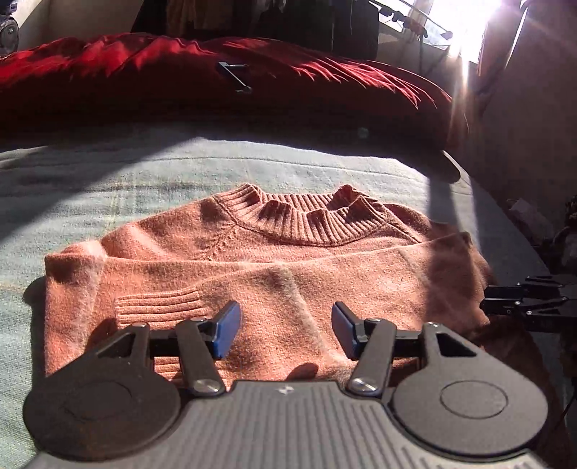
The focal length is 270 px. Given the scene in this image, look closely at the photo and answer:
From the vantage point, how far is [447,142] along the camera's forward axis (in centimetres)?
71.1

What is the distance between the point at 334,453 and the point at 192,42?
2.608 ft

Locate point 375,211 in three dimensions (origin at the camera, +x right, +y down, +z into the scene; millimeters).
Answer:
(107, -38, 309)

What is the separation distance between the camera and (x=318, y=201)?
318mm

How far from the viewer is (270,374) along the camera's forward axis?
0.14 metres

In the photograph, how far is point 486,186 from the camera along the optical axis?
4.549ft

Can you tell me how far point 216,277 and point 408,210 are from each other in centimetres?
27.0

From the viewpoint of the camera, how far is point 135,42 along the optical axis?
0.45 m

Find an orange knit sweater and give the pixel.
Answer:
(274, 260)

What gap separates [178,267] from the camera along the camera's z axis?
0.19 metres

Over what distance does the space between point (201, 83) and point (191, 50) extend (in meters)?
0.16

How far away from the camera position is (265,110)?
1.532ft

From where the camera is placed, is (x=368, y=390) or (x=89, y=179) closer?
(x=368, y=390)

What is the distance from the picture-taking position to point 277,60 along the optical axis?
496 millimetres

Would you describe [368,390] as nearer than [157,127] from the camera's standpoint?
Yes

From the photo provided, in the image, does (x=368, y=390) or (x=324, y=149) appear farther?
(x=324, y=149)

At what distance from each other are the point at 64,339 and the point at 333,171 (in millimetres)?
378

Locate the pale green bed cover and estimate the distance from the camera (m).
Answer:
(108, 173), 0.267 m

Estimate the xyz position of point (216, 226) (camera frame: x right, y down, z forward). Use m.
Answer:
(-0.062, -0.016, 0.237)

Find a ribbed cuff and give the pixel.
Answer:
[159,307]
